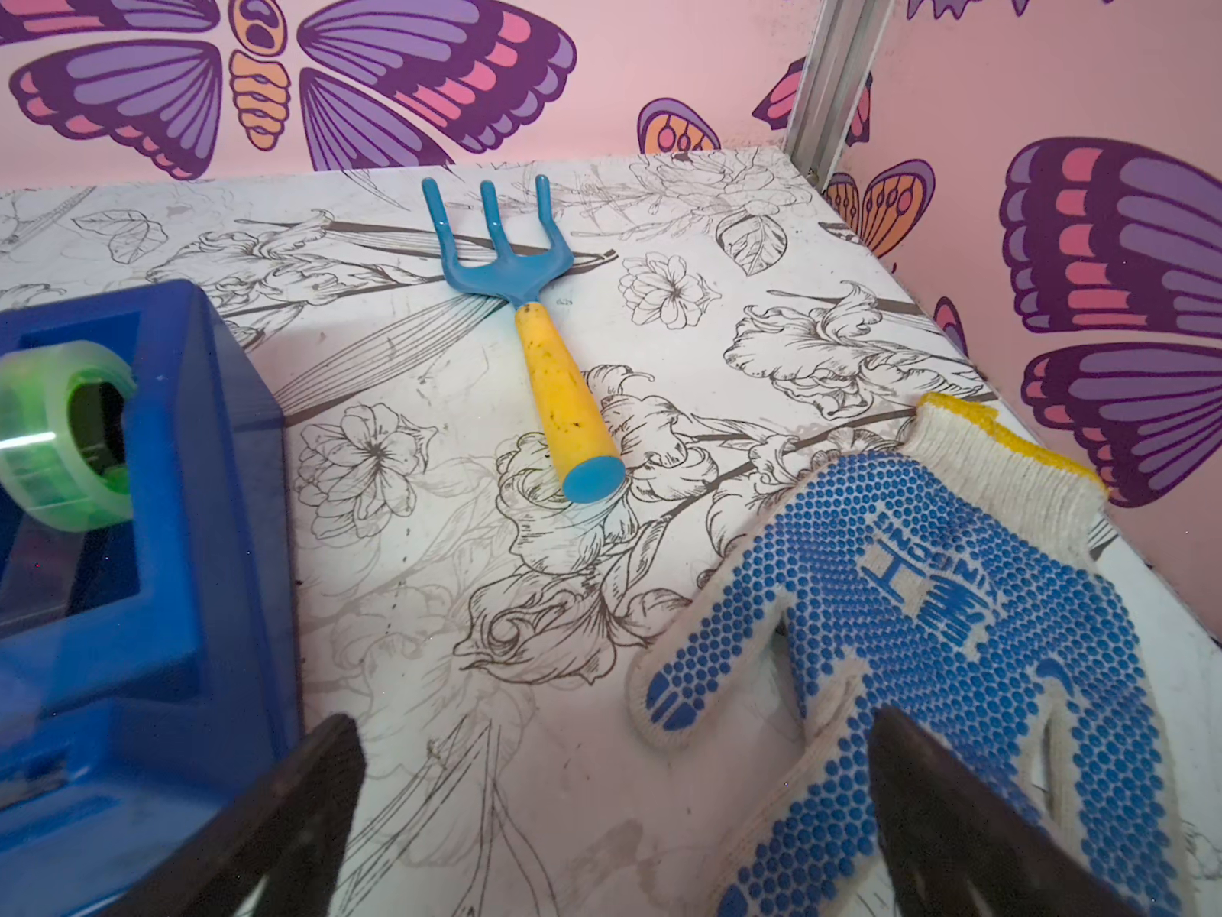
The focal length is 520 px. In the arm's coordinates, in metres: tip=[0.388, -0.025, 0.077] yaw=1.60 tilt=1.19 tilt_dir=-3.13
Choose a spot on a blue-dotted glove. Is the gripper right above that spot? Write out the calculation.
Blue-dotted glove: pixel (964, 633)
Where the gripper would land: (606, 812)
Offset right in the picture ≈ 0.120 m
Offset up in the picture ≈ 0.048 m
Picture right, in the arm's axes = (cos(yaw), sin(yaw)) = (cos(1.60), sin(1.60)) = (-0.029, 1.000)
Picture up, in the arm's axes = (-sin(yaw), cos(yaw)) = (-1.000, -0.029)
Move = offset right × picture right + offset up × picture up = 0.120 × (-0.029, 1.000) + 0.048 × (-1.000, -0.029) = (-0.051, 0.119) m
New position = tip + move = (0.388, -0.025) + (-0.051, 0.119) = (0.337, 0.094) m
Length of the move = √((-0.051)² + 0.119²) = 0.129 m
Lined up (within 0.02 m)? 0.129 ≥ 0.02, so no
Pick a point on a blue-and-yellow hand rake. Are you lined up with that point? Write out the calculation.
Blue-and-yellow hand rake: pixel (541, 348)
Where the gripper would land: (606, 812)
Offset right in the picture ≈ -0.032 m
Offset up in the picture ≈ 0.157 m
Picture right, in the arm's axes = (cos(yaw), sin(yaw)) = (cos(1.60), sin(1.60)) = (-0.029, 1.000)
Picture up, in the arm's axes = (-sin(yaw), cos(yaw)) = (-1.000, -0.029)
Move = offset right × picture right + offset up × picture up = -0.032 × (-0.029, 1.000) + 0.157 × (-1.000, -0.029) = (-0.156, -0.037) m
New position = tip + move = (0.388, -0.025) + (-0.156, -0.037) = (0.232, -0.062) m
Length of the move = √((-0.156)² + (-0.037)²) = 0.160 m
Lined up (within 0.02 m)? 0.160 ≥ 0.02, so no
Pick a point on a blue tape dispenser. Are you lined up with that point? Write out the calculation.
Blue tape dispenser: pixel (105, 507)
Where the gripper would land: (606, 812)
Offset right in the picture ≈ -0.132 m
Offset up in the picture ≈ 0.051 m
Picture right, in the arm's axes = (cos(yaw), sin(yaw)) = (cos(1.60), sin(1.60)) = (-0.029, 1.000)
Picture up, in the arm's axes = (-sin(yaw), cos(yaw)) = (-1.000, -0.029)
Move = offset right × picture right + offset up × picture up = -0.132 × (-0.029, 1.000) + 0.051 × (-1.000, -0.029) = (-0.047, -0.133) m
New position = tip + move = (0.388, -0.025) + (-0.047, -0.133) = (0.341, -0.158) m
Length of the move = √((-0.047)² + (-0.133)²) = 0.141 m
Lined up (within 0.02 m)? 0.141 ≥ 0.02, so no
